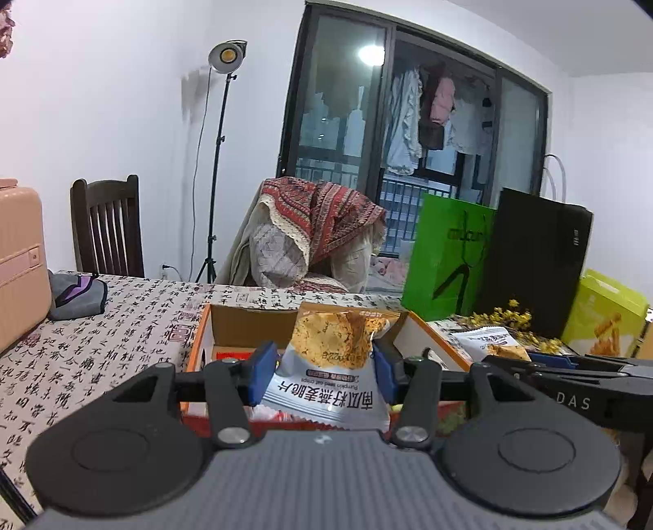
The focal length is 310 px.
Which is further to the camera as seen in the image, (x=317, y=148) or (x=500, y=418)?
(x=317, y=148)

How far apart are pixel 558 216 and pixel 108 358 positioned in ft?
2.98

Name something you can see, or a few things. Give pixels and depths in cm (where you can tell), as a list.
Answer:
- calligraphy-print cloth (102,359): 34.0 cm
- white oat crisp packet (331,367): 13.6 cm
- open orange-rimmed cardboard box (245,318): 44.0 cm
- pink suitcase (21,265)

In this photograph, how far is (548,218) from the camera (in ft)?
1.83

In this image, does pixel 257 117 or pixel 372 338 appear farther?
pixel 257 117

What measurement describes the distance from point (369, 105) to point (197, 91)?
46.02 inches

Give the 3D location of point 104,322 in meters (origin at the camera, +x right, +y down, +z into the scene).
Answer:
(-0.386, 0.089, 0.431)

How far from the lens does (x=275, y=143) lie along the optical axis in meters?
1.77

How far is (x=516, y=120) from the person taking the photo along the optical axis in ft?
6.97

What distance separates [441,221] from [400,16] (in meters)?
2.04

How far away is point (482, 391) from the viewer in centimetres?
7.4

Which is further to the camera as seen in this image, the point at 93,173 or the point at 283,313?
the point at 93,173

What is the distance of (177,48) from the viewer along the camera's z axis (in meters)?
1.10

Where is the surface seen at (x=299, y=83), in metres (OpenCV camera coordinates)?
(-0.160, -1.249, 1.751)

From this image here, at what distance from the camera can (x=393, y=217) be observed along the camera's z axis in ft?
12.29

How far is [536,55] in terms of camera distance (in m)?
1.76

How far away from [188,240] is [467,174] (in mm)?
3560

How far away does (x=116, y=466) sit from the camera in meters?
0.04
